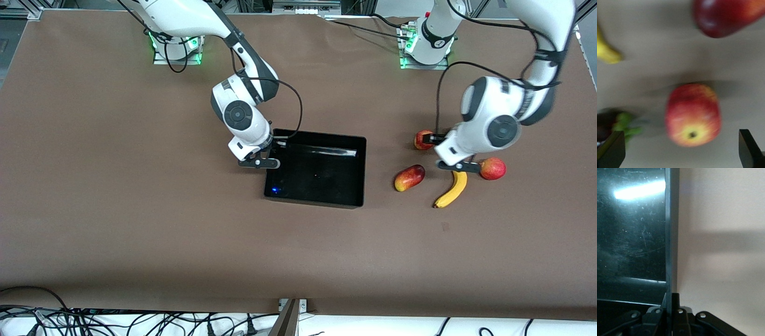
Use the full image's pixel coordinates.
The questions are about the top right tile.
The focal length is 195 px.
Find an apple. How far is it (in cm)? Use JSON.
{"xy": [692, 113], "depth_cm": 21.0}
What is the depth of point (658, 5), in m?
0.21
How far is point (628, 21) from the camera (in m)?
0.22
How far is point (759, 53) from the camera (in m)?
0.24
